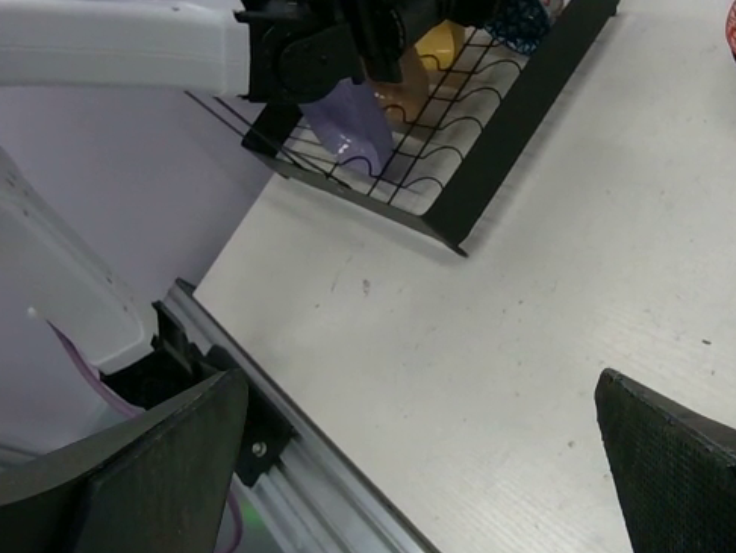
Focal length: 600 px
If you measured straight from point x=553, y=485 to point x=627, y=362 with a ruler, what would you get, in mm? The straight-line distance between point x=553, y=485 and point x=627, y=362 is 96 mm.
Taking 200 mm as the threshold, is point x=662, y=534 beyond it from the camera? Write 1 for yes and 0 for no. 0
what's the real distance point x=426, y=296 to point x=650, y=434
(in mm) The 3D distance between point x=426, y=296 and point x=650, y=434 comes to 432 mm.
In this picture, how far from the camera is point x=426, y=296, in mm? From the lens, point x=426, y=296 is about 540 mm away.
